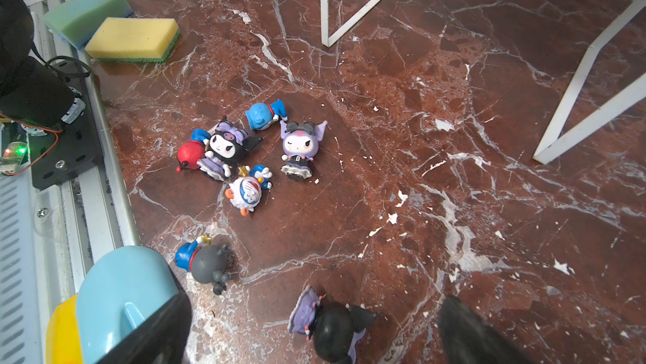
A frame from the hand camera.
Is the gripper going to be short of the black-headed purple figurine at x=331, y=323 even after moving 0.84 inches in the direction it points? Yes.
Which way should the end effector shift to line up with the black-headed purple figurine at x=331, y=323, left or right? Answer in a sentence. Relative to the end effector, the black-headed purple figurine at x=331, y=323 falls on the right.
